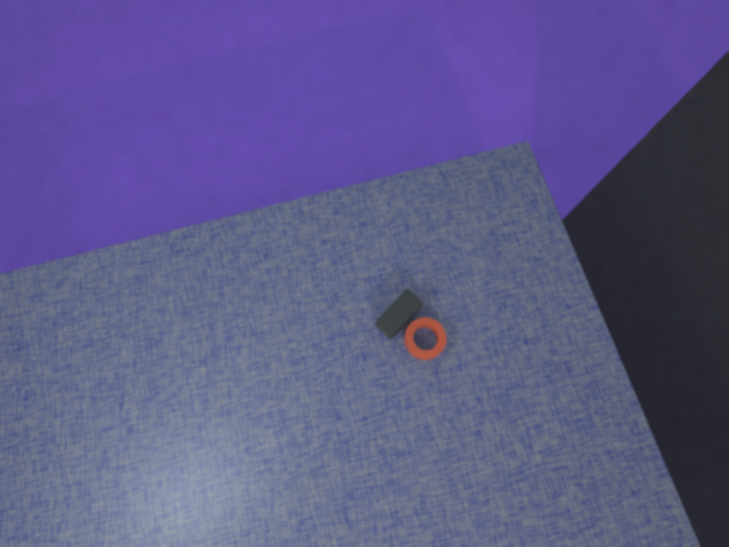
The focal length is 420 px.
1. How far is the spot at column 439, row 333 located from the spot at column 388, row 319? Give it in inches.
2.6
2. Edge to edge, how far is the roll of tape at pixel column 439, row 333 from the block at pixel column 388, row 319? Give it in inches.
0.2
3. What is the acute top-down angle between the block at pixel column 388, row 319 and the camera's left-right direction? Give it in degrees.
46
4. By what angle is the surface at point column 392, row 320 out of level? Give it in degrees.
0
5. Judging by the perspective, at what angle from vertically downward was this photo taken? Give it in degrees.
17
